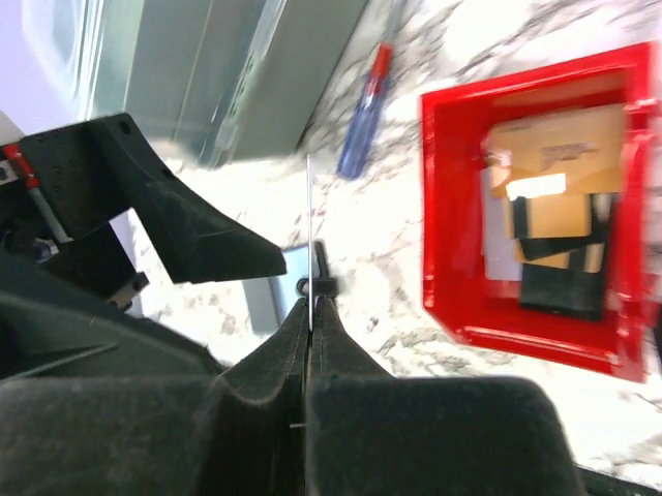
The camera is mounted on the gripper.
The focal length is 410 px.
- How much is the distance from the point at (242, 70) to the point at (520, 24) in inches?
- Approx. 8.1 in
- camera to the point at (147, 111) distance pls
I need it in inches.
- Approx. 12.0 in
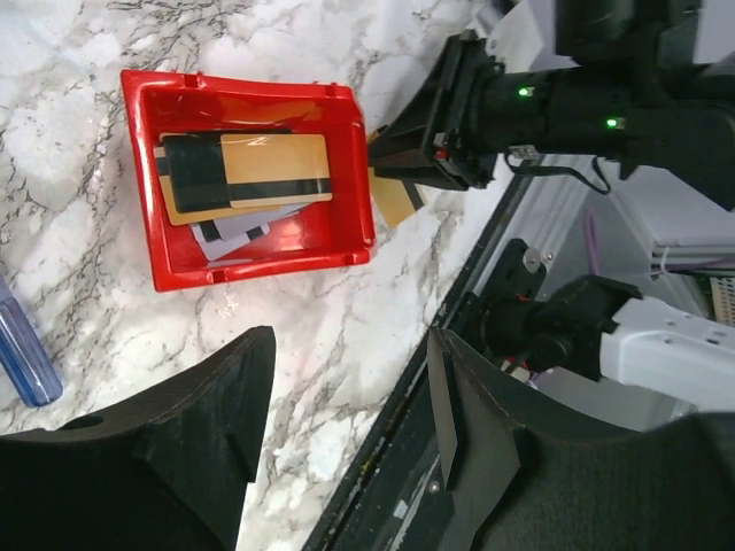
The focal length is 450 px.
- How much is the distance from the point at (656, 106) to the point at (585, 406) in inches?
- Approx. 18.8 in
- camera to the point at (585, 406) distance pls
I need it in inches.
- Approx. 24.2 in
